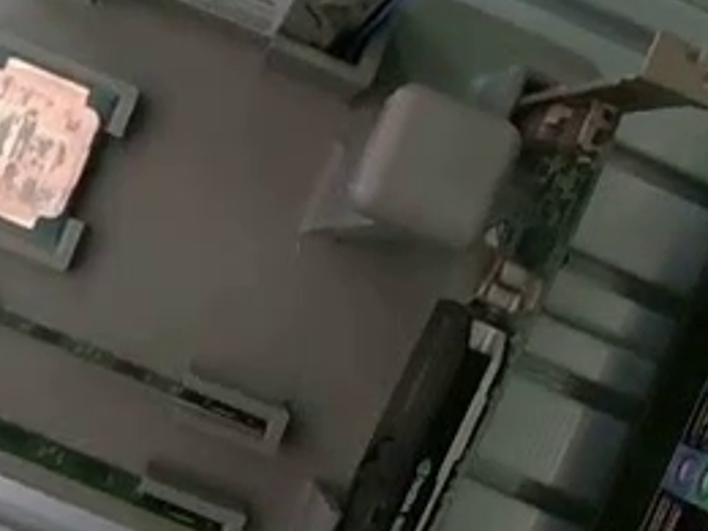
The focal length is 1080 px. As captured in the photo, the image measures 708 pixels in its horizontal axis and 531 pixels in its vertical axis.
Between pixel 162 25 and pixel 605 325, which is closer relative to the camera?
pixel 162 25

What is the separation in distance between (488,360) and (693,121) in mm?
145

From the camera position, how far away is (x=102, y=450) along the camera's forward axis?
0.354 meters

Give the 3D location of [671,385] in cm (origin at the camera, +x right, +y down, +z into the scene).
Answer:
(10.4, 4.0, 37.7)

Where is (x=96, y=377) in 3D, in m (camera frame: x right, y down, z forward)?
(-0.086, 0.038, 0.353)

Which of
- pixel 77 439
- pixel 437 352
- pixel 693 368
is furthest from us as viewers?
pixel 693 368

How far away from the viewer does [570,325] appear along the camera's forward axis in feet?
1.276

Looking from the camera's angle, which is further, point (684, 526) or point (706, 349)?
point (706, 349)

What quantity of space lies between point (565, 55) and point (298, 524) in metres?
0.183

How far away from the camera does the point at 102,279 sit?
352 mm

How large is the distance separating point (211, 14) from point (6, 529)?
0.188m

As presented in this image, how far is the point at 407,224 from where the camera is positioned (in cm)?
23.4

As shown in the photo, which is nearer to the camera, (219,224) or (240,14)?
(240,14)

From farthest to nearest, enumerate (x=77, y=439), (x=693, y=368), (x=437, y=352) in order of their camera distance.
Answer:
(x=693, y=368) → (x=77, y=439) → (x=437, y=352)

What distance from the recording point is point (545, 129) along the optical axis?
323 millimetres

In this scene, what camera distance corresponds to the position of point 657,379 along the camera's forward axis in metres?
0.381

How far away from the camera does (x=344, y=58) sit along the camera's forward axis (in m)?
0.338

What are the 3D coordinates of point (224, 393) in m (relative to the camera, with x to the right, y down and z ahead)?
(-0.042, 0.041, 0.342)

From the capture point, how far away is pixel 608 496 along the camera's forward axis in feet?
1.238

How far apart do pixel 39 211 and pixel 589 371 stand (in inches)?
7.78

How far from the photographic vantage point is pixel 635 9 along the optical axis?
38.9cm

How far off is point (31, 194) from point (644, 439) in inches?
8.66

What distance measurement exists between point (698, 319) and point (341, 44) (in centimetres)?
15.4
